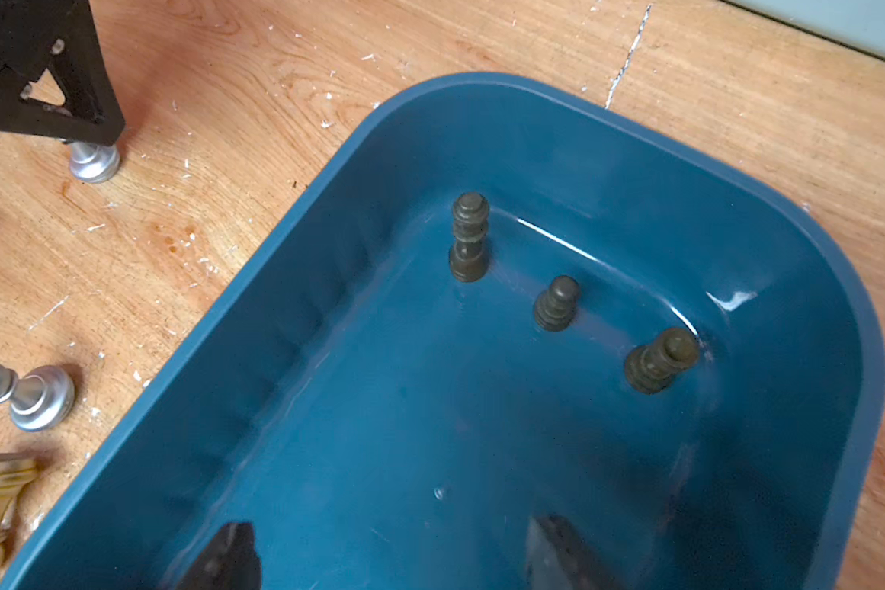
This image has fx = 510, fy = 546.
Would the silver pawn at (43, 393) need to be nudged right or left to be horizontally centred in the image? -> right
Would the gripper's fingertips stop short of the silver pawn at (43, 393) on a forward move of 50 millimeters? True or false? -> True.
